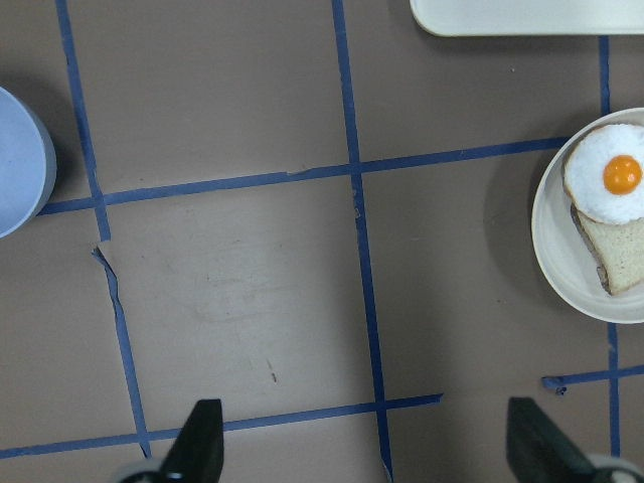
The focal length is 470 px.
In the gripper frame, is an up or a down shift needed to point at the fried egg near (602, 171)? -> up
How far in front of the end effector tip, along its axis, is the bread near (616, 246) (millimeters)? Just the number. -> 282
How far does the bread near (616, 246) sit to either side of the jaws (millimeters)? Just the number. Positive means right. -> +258
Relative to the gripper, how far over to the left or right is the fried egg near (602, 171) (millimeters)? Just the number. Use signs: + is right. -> +233
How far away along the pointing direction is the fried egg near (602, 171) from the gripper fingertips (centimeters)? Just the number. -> 26.9
